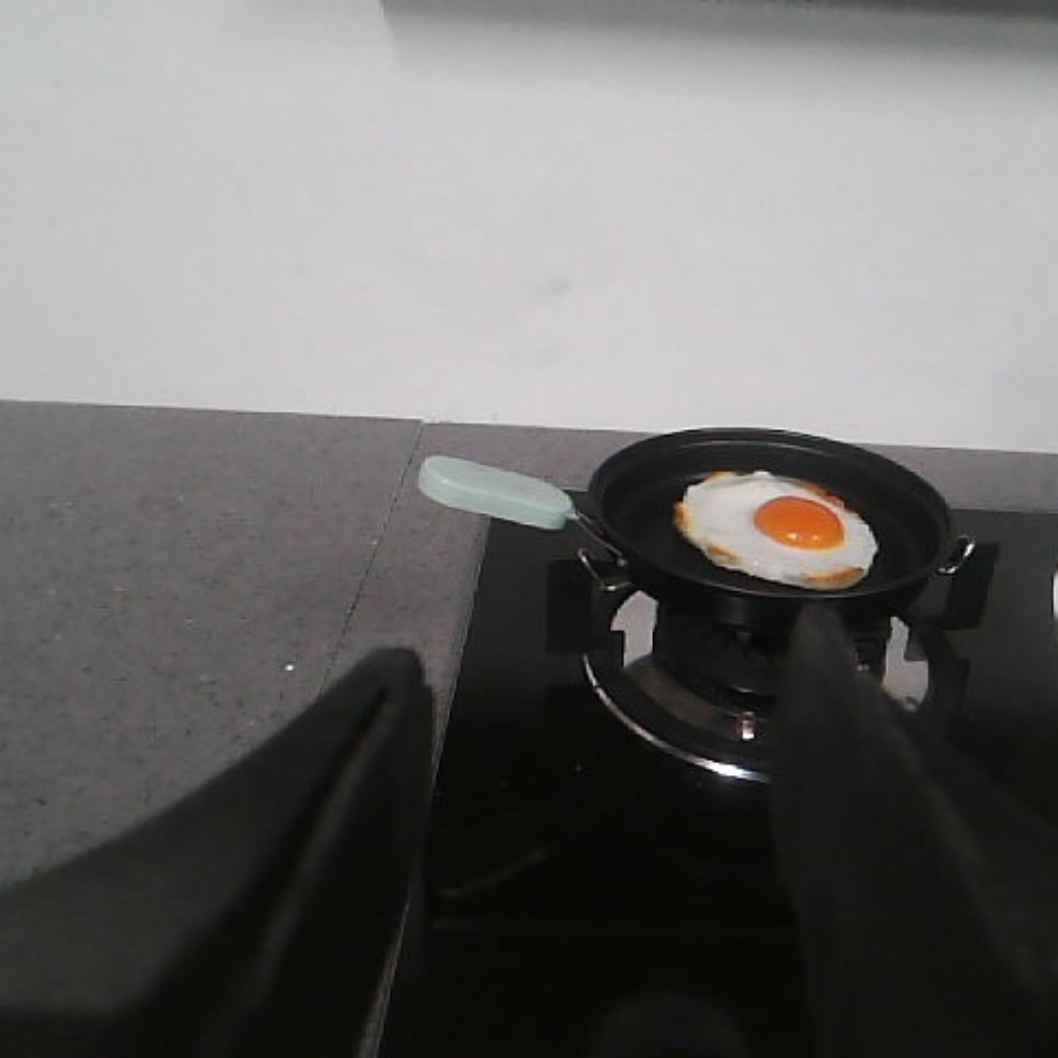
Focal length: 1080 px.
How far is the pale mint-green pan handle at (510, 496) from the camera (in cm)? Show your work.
Physical size ≈ 6.4 cm
Endpoints: (419, 475), (574, 512)
Size in pixels = √((574 − 419)² + (512 − 475)²) = 159 px
Depth = focal length × physical size / size in pixels = 1080 × 6.4 / 159 = 43.5 cm
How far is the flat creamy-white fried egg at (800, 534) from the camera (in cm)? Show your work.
Physical size ≈ 9.4 cm
Endpoints: (678, 503), (874, 554)
Size in pixels = √((874 − 678)² + (554 − 503)²) = 203 px
Depth = focal length × physical size / size in pixels = 1080 × 9.4 / 203 = 50.0 cm
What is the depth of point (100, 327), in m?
0.723
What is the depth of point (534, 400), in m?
0.755
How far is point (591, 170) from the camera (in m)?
0.677
